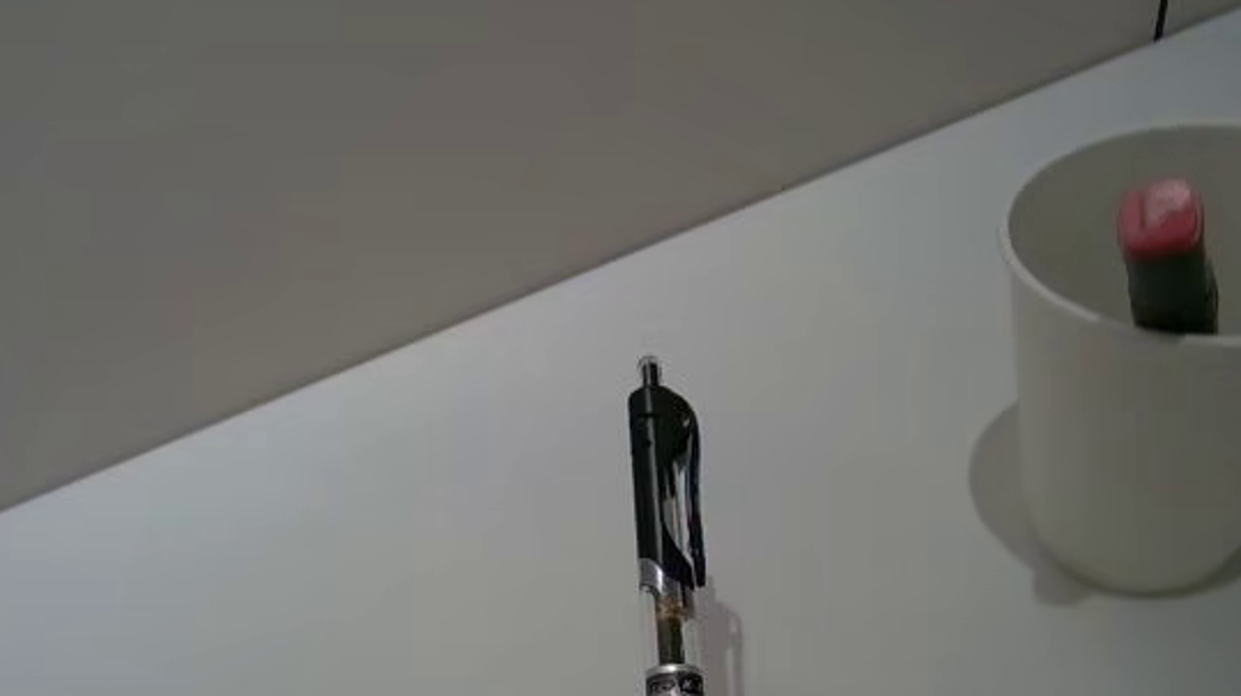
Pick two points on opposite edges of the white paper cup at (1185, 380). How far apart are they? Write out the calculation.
Real span ≈ 12.9 cm
Endpoints: (1185, 125), (1185, 586)
Apparent span = 586 − 125 = 461 px
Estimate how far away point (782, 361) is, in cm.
34.9
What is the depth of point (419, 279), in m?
0.43
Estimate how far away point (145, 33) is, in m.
0.32
